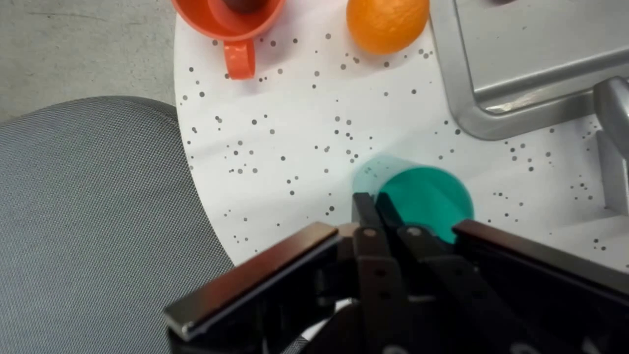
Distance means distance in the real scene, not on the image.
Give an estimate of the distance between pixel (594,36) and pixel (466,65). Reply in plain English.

I'd say 5.4in.

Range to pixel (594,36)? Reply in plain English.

Roughly 10.5in.

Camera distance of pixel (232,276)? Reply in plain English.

Maybe 3.8in.

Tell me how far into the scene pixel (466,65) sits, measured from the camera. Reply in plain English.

That's 8.3in.

